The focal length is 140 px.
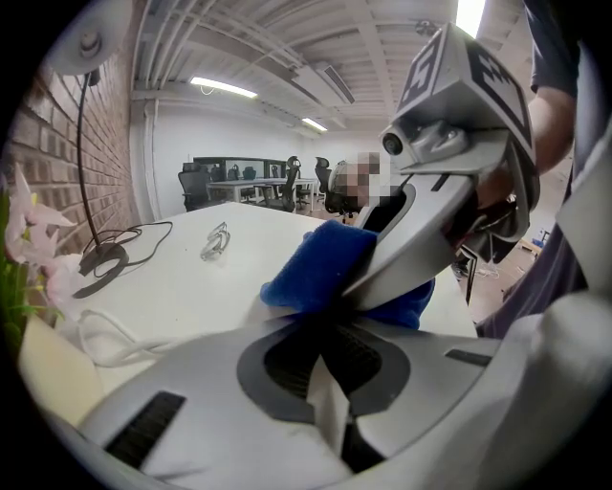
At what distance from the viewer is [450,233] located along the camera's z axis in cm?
6.3

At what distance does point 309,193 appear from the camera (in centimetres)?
388.4

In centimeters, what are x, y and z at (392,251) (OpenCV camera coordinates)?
(4.4, 0.7, 7.9)

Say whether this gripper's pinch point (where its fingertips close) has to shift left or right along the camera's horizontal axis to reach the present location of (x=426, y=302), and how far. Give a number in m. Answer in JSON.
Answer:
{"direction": "right", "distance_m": 0.090}

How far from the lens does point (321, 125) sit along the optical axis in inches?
164.12

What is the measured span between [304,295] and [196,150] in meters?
4.13

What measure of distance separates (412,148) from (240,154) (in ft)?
14.79

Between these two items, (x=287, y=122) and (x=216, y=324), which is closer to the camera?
(x=216, y=324)

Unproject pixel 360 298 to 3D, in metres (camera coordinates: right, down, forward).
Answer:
(0.030, 0.042, 0.096)

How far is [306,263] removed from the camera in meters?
0.10

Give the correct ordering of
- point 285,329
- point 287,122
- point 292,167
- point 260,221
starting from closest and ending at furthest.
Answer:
point 285,329 < point 260,221 < point 292,167 < point 287,122

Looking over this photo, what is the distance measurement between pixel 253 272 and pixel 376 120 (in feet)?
18.68

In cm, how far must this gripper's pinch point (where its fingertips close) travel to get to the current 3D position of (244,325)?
8.2

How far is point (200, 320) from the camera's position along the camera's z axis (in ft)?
0.35

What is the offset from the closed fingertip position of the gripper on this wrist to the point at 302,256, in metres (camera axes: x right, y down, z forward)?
(-0.019, -0.040, -0.009)

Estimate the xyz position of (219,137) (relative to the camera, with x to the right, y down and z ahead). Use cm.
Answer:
(-245.0, -251.2, 271.7)

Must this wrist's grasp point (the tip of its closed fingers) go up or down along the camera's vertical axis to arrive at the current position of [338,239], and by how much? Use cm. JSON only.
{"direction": "up", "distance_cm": 5.3}

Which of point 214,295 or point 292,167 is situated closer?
point 214,295

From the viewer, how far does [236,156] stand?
3271mm

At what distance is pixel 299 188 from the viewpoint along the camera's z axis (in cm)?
387.9

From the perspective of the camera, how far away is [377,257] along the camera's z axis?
0.09m

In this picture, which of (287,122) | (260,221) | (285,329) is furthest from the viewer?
(287,122)

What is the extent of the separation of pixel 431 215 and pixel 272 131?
5254 mm

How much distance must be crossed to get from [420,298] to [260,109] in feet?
15.90

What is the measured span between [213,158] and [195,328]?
13.910 feet

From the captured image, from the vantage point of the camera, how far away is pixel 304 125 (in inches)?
165.02

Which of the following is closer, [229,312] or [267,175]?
[229,312]
